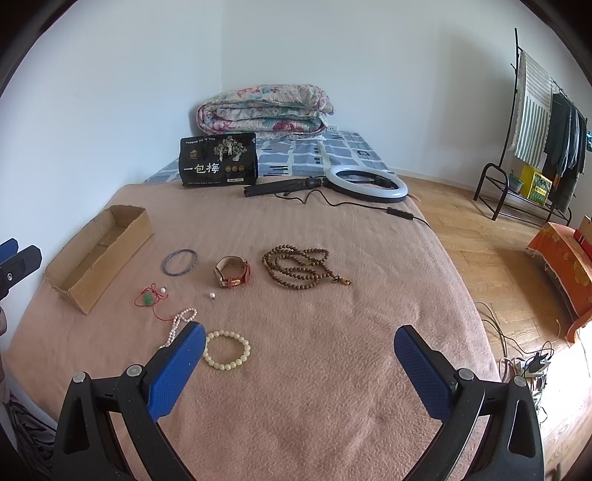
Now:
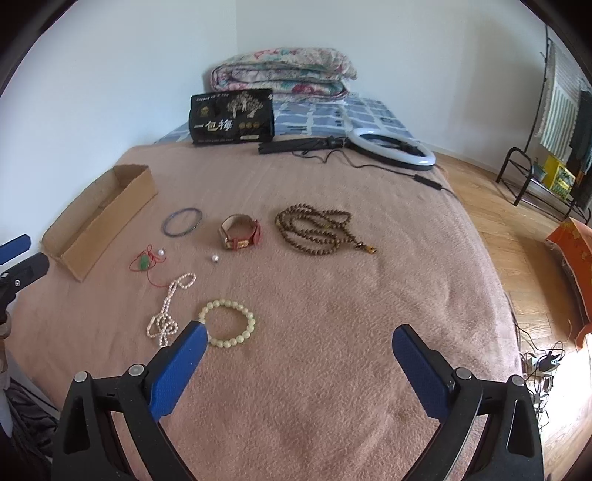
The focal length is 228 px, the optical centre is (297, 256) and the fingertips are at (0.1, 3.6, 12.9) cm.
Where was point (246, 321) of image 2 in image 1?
[243, 347]
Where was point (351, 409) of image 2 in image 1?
[336, 414]
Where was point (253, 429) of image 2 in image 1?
[254, 435]
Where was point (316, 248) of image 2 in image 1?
[299, 284]
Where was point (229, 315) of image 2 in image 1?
[228, 343]
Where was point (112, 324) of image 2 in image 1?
[122, 353]
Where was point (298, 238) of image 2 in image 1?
[282, 276]
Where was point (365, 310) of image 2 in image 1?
[343, 333]
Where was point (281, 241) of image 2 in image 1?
[268, 279]
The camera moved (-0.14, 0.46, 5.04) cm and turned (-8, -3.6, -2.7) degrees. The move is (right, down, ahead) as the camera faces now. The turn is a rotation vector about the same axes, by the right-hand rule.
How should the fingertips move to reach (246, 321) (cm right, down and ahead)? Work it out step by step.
Match in image 1: (243, 347)
Lens distortion: too large to triangulate
Depth ≈ 23.1 cm
Right of the camera ≈ -5.4 cm
Down from the camera ≈ 6.8 cm
Offset = (right, down, depth) - fingertips = (-5.4, 6.8, 23.1) - (0.1, 3.6, 12.9) = (-5.5, 3.2, 10.2) cm
Between the fingers? no
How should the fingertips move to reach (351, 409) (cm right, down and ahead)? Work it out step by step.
Match in image 1: (336, 414)
Lens distortion: too large to triangulate
Depth ≈ 17.1 cm
Right of the camera ≈ 4.9 cm
Down from the camera ≈ 14.0 cm
Offset = (right, down, depth) - fingertips = (4.9, 14.0, 17.1) - (0.1, 3.6, 12.9) = (4.8, 10.4, 4.2) cm
Between the fingers? no
